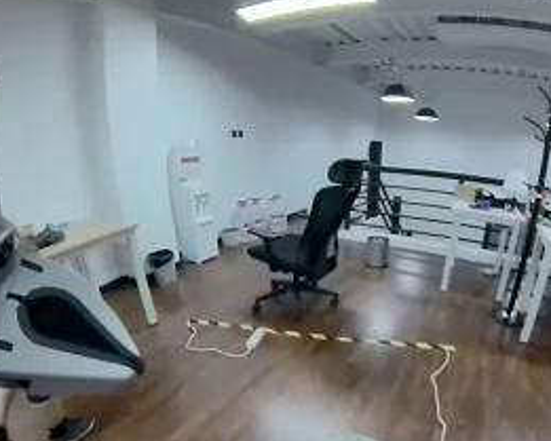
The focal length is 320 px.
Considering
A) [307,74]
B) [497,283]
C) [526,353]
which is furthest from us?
[307,74]

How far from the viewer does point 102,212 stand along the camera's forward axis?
9.707ft

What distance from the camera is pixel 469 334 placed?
5.811ft

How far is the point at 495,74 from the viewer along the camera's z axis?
510.4 cm

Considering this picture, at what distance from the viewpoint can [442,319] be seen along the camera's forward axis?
198.8 cm

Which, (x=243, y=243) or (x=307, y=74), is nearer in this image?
(x=243, y=243)

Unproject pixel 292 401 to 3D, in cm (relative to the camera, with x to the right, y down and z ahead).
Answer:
(5.2, 87.7, 138.0)

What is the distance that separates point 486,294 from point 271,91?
3.835 metres

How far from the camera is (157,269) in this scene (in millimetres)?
2962

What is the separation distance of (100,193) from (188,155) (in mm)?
935

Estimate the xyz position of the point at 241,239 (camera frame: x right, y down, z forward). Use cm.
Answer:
(-42.8, 23.2, 411.5)

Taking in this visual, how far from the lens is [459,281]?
2639 mm

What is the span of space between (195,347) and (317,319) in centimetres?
85.7

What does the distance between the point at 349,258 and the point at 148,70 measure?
2679 mm

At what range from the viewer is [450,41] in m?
3.587

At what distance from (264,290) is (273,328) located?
638 millimetres

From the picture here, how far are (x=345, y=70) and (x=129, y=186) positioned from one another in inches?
187.24

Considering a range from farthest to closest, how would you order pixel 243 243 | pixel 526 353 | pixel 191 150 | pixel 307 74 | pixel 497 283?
pixel 307 74 > pixel 243 243 > pixel 191 150 > pixel 497 283 > pixel 526 353

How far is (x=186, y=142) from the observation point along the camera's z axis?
339.5 cm

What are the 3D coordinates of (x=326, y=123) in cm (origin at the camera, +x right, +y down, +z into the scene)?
(84.2, -173.5, 571.6)

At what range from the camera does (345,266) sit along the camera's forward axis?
3.124 meters

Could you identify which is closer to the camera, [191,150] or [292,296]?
[292,296]

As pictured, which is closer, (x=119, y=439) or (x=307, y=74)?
(x=119, y=439)
